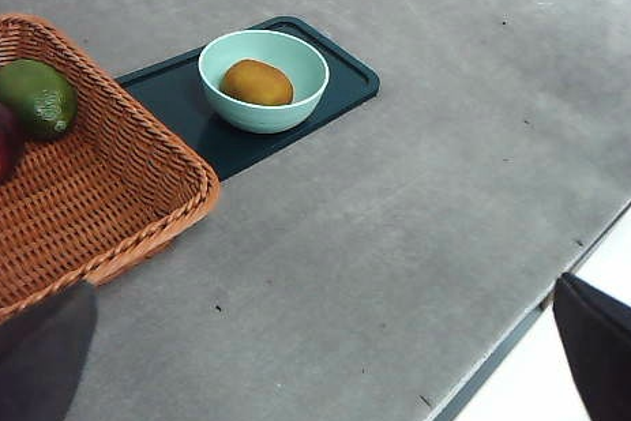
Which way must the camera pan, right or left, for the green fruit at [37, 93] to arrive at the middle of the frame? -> Left.
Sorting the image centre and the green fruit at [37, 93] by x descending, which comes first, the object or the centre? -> The centre.
